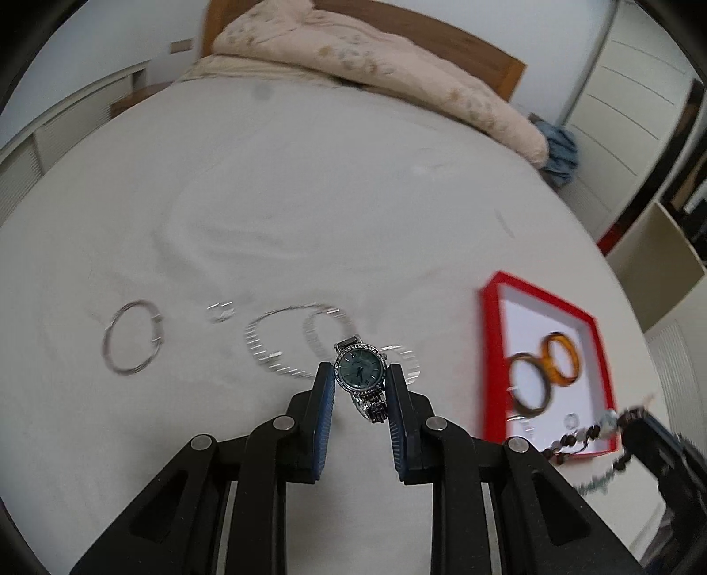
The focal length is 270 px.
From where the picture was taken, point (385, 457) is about 17.6 centimetres away.
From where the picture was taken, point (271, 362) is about 19.7 centimetres away.
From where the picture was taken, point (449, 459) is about 6.0 centimetres away.
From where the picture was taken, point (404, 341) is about 24.0 centimetres away.
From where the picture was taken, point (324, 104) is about 63.8 centimetres away.
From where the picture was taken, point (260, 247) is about 26.0 centimetres away.
